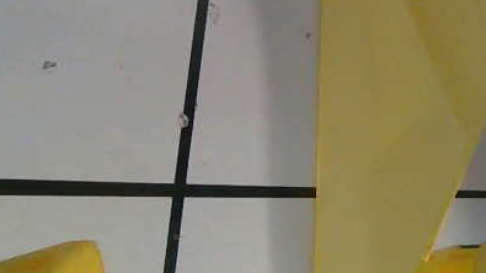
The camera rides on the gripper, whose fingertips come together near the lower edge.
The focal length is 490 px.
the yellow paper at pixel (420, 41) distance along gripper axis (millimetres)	98
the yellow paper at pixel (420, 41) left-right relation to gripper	right
